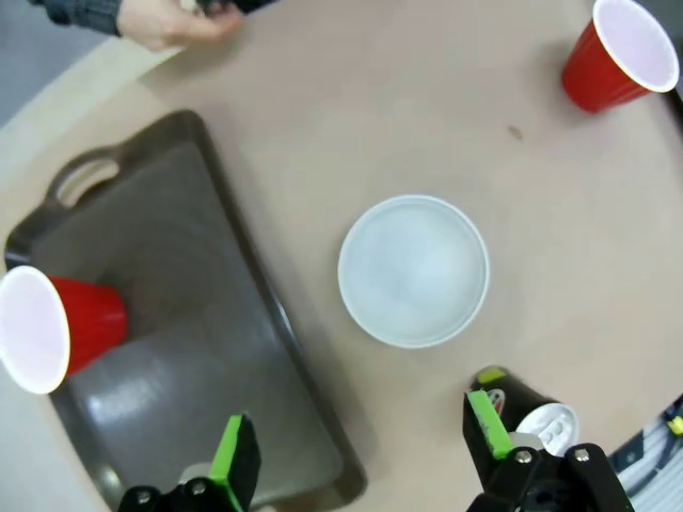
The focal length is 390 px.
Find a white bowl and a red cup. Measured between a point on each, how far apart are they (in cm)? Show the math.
White bowl: pixel (413, 258), depth ≈ 32.3 cm
Red cup: pixel (622, 61), depth ≈ 21.7 cm
Difference across the image ≈ 22.4 cm
Depth difference = 32.3 − 21.7 = 10.6 cm
Distance = √(difference across the image² + depth difference²) = √(22.4² + 10.6²) = 24.8 cm
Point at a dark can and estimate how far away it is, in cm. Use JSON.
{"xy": [525, 411], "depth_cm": 21.7}
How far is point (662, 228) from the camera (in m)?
0.315
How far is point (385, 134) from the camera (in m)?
0.330
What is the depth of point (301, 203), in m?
0.332
